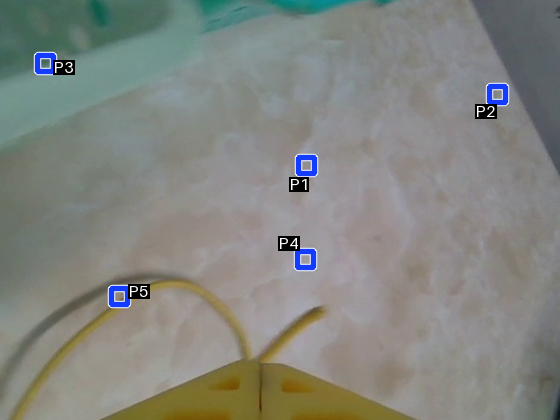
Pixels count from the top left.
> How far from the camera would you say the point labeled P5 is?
17.0 centimetres
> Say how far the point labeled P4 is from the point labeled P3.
14.3 centimetres
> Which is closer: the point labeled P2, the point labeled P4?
The point labeled P4
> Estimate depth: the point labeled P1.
25.1 centimetres
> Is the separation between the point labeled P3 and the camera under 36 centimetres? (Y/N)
Y
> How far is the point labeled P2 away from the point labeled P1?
26.9 centimetres
